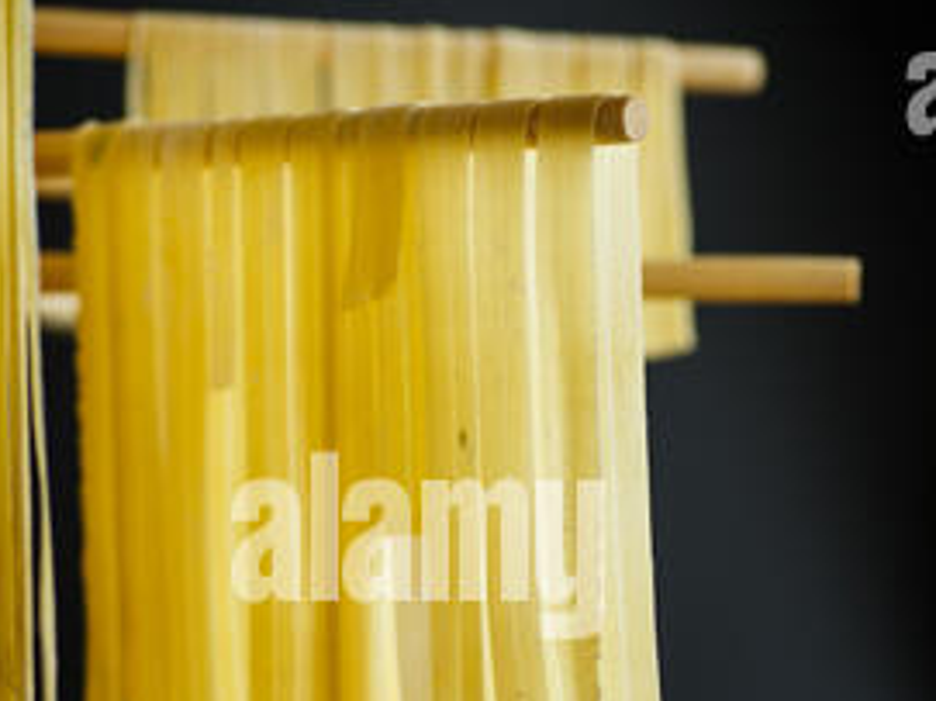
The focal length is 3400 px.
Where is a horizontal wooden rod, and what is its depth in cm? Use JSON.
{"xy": [657, 277], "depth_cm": 70.6}
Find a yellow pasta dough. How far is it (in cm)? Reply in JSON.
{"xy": [305, 626], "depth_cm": 68.6}
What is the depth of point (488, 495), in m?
0.665
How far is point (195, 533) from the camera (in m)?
0.700
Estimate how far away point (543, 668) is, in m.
0.661
